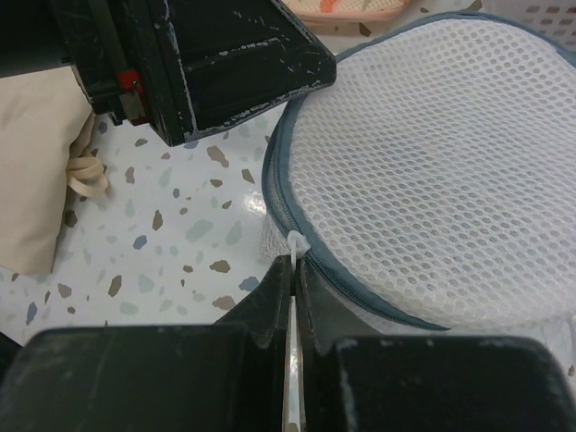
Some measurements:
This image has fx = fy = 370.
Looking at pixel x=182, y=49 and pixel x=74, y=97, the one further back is pixel x=74, y=97.
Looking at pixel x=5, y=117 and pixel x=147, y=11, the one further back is pixel x=5, y=117.
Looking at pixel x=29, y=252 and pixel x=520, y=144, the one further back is pixel x=29, y=252.
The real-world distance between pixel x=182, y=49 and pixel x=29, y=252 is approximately 318 millimeters.
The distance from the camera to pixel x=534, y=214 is 141 millimeters.
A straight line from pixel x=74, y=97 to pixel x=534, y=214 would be 400 millimeters long.
